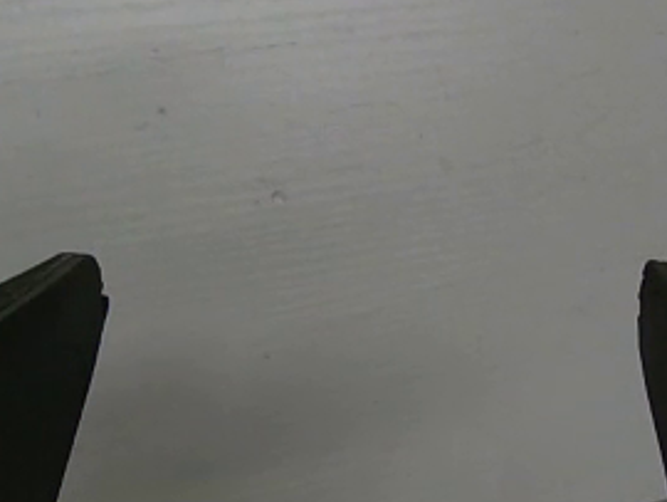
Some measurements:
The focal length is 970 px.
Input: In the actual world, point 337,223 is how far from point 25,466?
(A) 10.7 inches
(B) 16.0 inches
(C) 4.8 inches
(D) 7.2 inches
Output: D
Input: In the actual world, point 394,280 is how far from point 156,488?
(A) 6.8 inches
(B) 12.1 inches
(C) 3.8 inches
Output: C
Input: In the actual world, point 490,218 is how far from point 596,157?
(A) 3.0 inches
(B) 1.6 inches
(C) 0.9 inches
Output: B
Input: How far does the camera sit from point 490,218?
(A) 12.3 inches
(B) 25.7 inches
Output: A
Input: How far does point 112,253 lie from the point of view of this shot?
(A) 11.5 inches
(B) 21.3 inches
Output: A
